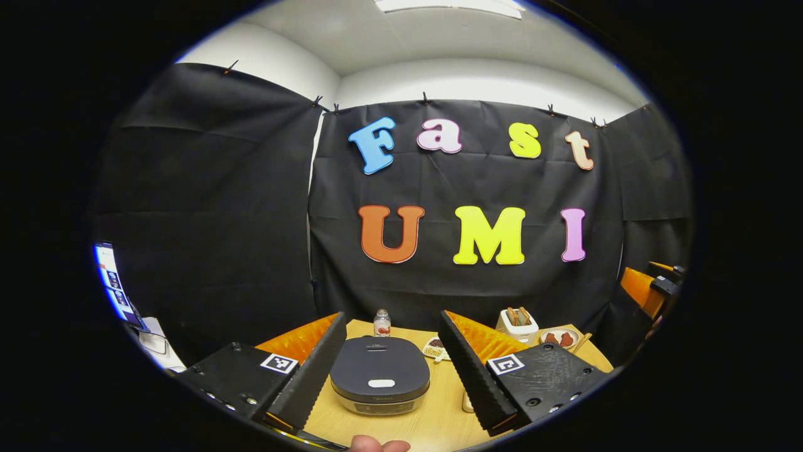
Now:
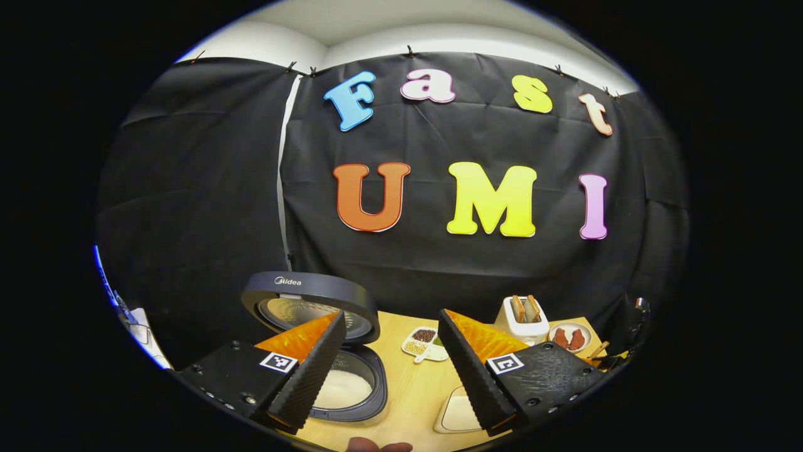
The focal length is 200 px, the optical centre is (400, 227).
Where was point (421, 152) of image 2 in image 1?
[433, 197]
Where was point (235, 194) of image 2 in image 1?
[268, 222]
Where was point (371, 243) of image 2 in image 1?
[390, 272]
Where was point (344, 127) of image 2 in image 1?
[367, 170]
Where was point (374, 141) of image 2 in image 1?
[394, 185]
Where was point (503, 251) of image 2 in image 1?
[499, 276]
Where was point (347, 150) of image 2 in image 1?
[370, 192]
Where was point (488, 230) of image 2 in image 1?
[486, 260]
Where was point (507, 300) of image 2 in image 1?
[503, 312]
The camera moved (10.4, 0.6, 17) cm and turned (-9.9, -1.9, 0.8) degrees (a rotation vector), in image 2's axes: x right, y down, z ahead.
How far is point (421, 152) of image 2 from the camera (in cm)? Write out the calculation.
Same point in image 1: (433, 197)
Lens distortion: too large to triangulate
Estimated depth: about 72.6 cm
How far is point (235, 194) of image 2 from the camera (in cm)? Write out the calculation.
Same point in image 1: (268, 222)
Lens distortion: too large to triangulate
Estimated depth: about 61.7 cm
